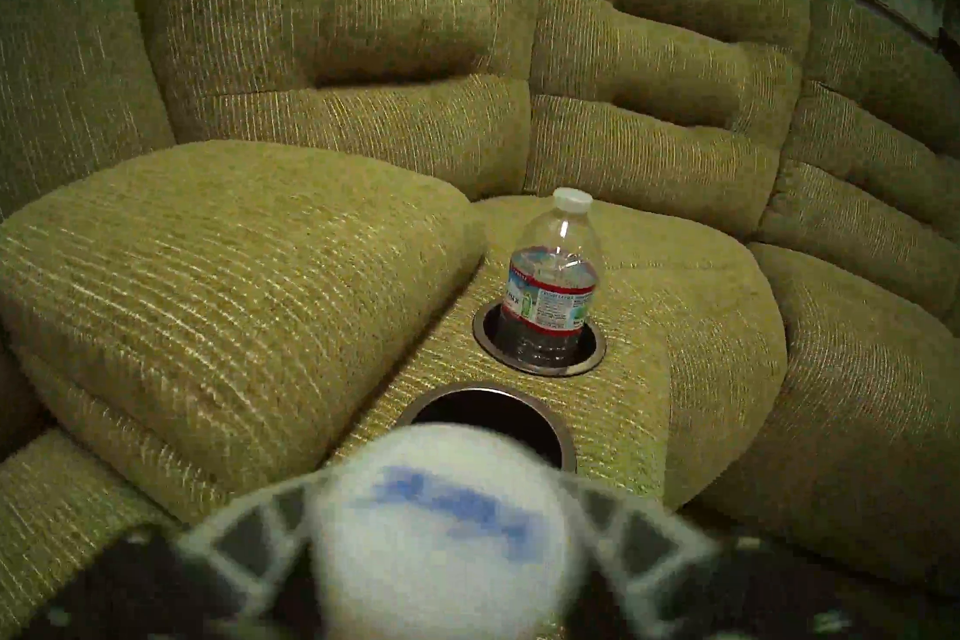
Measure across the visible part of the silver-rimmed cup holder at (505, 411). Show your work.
Actual size ≈ 10.1 cm
Opposite edges: (417, 398), (573, 438)
Size in the image = sqrt((573 - 417)^2 + (438 - 398)^2) = 161 px
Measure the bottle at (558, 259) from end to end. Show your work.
Actual size ≈ 12.8 cm
Opposite edges: (524, 362), (582, 191)
Size in the image = sqrt((582 - 524)^2 + (362 - 191)^2) = 181 px
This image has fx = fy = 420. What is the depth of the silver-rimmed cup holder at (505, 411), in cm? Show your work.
Distance from the camera = focal length * actual size / size in the image = 420 * 10.1 / 161 = 26.3 cm
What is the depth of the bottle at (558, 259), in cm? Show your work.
Distance from the camera = focal length * actual size / size in the image = 420 * 12.8 / 181 = 29.7 cm
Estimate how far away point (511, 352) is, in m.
0.325
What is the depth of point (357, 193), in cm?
30.3
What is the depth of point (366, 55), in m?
0.564
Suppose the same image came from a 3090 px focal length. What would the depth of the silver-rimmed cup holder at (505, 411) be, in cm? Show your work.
Distance from the camera = focal length * actual size / size in the image = 3090 * 10.1 / 161 = 193.8 cm
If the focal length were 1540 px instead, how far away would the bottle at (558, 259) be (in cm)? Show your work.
Distance from the camera = focal length * actual size / size in the image = 1540 * 12.8 / 181 = 108.9 cm
